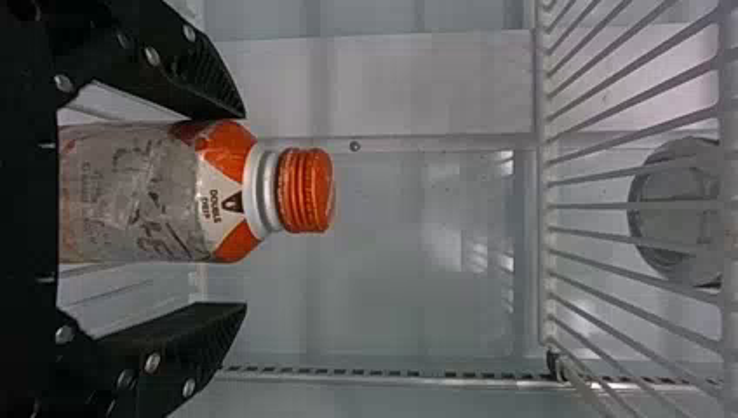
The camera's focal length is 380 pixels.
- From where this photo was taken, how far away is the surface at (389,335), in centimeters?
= 31.6
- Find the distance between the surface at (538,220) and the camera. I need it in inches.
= 11.5
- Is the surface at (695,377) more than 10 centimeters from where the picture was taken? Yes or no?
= yes
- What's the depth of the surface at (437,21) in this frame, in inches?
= 12.8
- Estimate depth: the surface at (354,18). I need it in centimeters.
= 33.1
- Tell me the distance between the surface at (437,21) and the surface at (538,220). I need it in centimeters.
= 18.8
